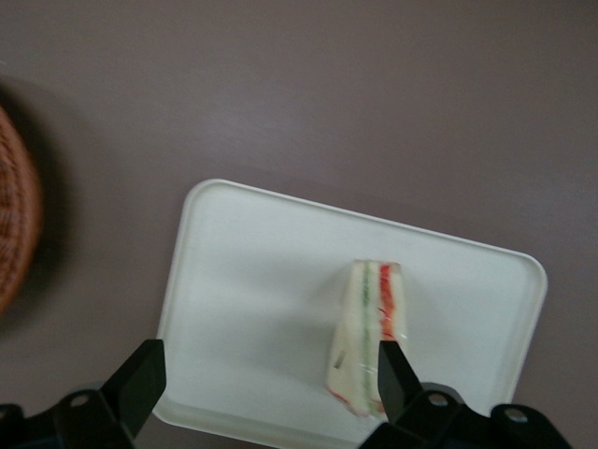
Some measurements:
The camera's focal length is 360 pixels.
<question>Where do I need to move, side to side and up and down, to be pointing at the basket near (20, 182)?
(1) 22.9 cm left / 6.7 cm down
(2) 22.9 cm left / 6.7 cm up
(3) 22.9 cm right / 6.7 cm up
(4) 22.9 cm right / 6.7 cm down</question>
<answer>2</answer>
<question>How far past the fingertips, in the pointing direction, is the basket near (20, 182)?
(1) 7.4 cm
(2) 16.0 cm</question>
<answer>2</answer>
